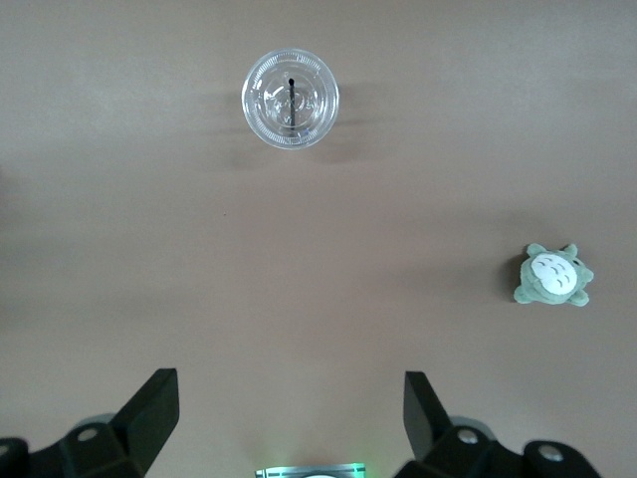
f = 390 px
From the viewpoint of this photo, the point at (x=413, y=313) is 608 mm away.
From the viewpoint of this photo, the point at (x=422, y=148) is 544 mm away.
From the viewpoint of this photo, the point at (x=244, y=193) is 555 mm away.
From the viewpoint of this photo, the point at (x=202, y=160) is 542 mm away.
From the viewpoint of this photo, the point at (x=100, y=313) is 599 mm away.
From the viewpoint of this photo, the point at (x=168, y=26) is 498 mm away.
